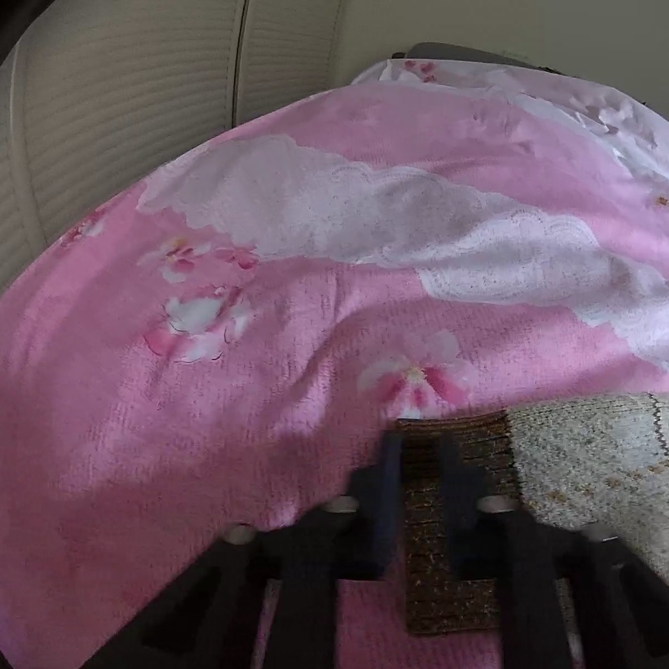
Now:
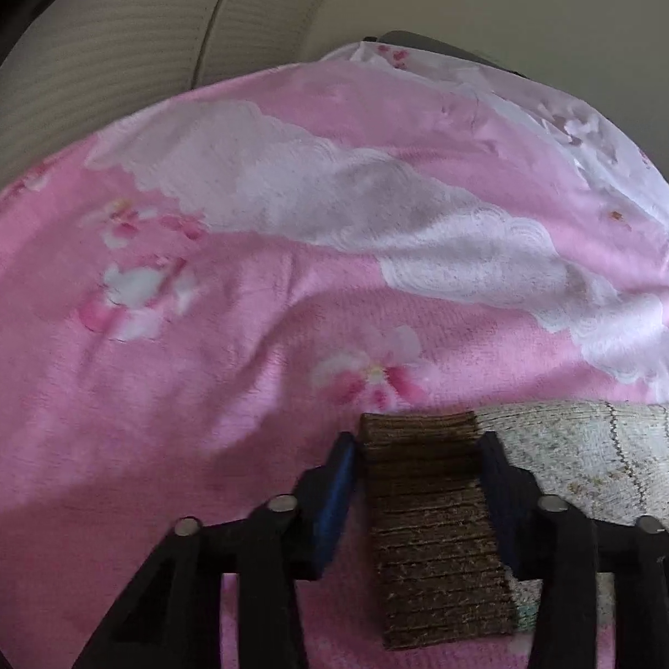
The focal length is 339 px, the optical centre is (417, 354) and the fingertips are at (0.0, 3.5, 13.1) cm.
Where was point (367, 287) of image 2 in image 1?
[409, 298]
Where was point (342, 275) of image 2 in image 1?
[385, 289]
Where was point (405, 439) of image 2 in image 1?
[436, 441]
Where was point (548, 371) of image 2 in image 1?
[592, 365]
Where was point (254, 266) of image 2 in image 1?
[302, 288]
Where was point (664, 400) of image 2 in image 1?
out of view
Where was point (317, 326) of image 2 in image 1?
[362, 338]
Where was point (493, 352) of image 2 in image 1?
[532, 349]
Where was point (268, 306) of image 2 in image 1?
[317, 324]
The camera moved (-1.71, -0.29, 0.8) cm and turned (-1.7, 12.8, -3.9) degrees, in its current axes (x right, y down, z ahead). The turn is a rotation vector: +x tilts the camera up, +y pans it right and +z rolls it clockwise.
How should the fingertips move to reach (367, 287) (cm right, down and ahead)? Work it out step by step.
Same point in image 1: (409, 298)
Lens distortion: small
With the camera's turn undone = (409, 298) rotated by (1.7, -12.8, 3.9) degrees = (336, 283)
Parallax in x = 336 − 367 = -31 px
Pixels from centre = 336 − 417 = -81 px
Depth = (focal length × move right − pixels from centre × move ahead) ÷ parallax = (339 × (-1.71) − (-81) × 0.8) ÷ (-31) = (-579.69 − (-64.8)) ÷ (-31) = -514.89 ÷ (-31) = 16.6 cm
Right of the camera = (x − centre x) × depth ÷ focal length = (367 − 417) × 16.6 ÷ 339 = -2.4 cm
Down from the camera = (y − centre y) × depth ÷ focal length = (287 − 354) × 16.6 ÷ 339 = -3.3 cm
From the fingertips = (right, down, depth) − fingertips = (-2.4, -3.3, 16.6) − (0.0, 3.5, 13.1) = (-2.4, -6.8, 3.5) cm
If I closed now, would that point be between the fingertips? no
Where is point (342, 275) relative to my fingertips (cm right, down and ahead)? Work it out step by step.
Same point in image 1: (385, 289)
Lens distortion: too large to triangulate
Estimated depth ≈ 16.8 cm
Right of the camera ≈ -3.8 cm
Down from the camera ≈ -4.1 cm
From the fingertips = (right, down, depth) − fingertips = (-3.8, -4.1, 16.8) − (0.0, 3.5, 13.1) = (-3.8, -7.6, 3.7) cm
If I closed now, would that point be between the fingertips? no
